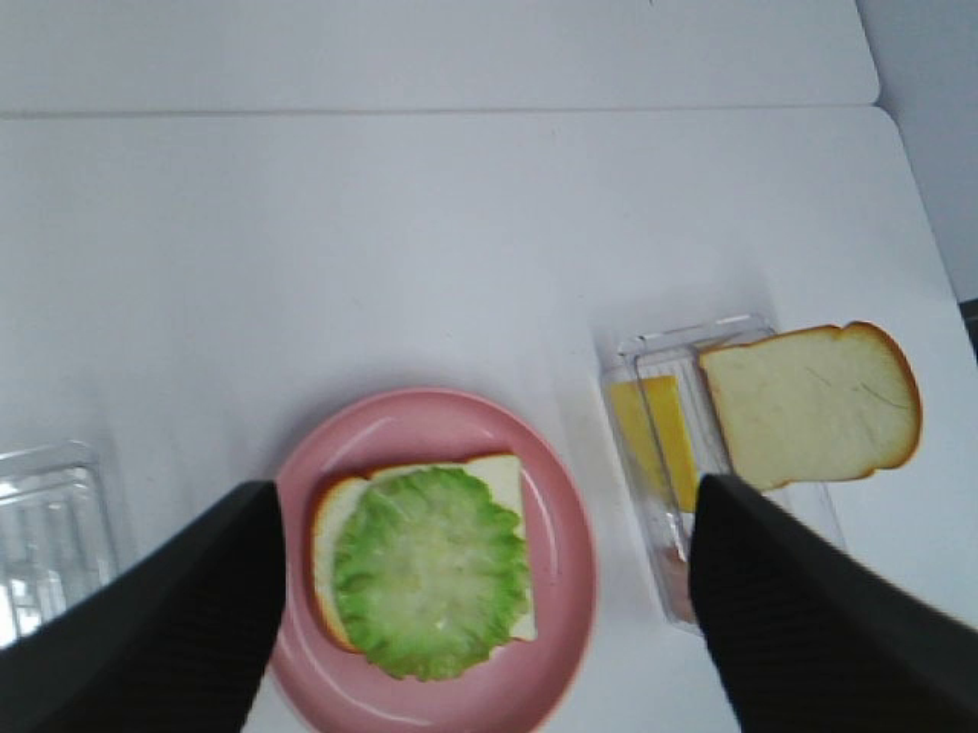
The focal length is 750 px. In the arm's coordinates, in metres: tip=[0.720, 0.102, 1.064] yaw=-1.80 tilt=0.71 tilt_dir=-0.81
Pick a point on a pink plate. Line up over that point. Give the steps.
Pink plate: pixel (508, 694)
Spot straight below the gripper: (206, 503)
Error right in the picture ≈ 0.177 m
Error up in the picture ≈ -0.108 m
Picture right, in the arm's axes = (cos(yaw), sin(yaw)) = (cos(-1.80), sin(-1.80)) = (-0.227, -0.974)
Picture up, in the arm's axes = (-sin(yaw), cos(yaw)) = (0.974, -0.227)
Move = error right × picture right + error up × picture up = 0.177 × (-0.227, -0.974) + (-0.108) × (0.974, -0.227) = (-0.145, -0.148) m
Target = tip + move = (0.720, 0.102) + (-0.145, -0.148) = (0.575, -0.046) m
Distance to move = √((-0.145)² + (-0.148)²) = 0.207 m
Lined up already (within 0.02 m)? 0.207 ≥ 0.02, so no
